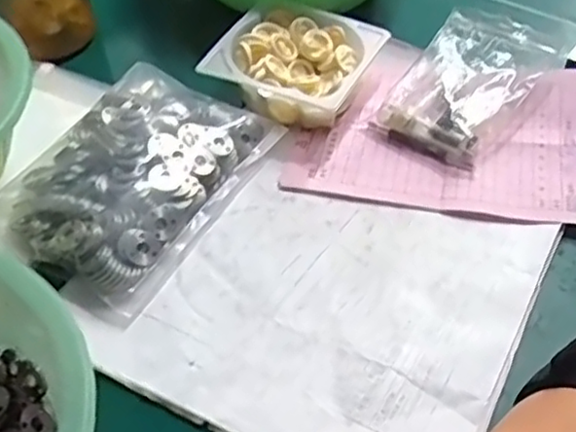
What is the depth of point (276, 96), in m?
0.40
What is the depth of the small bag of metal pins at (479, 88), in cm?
41.5
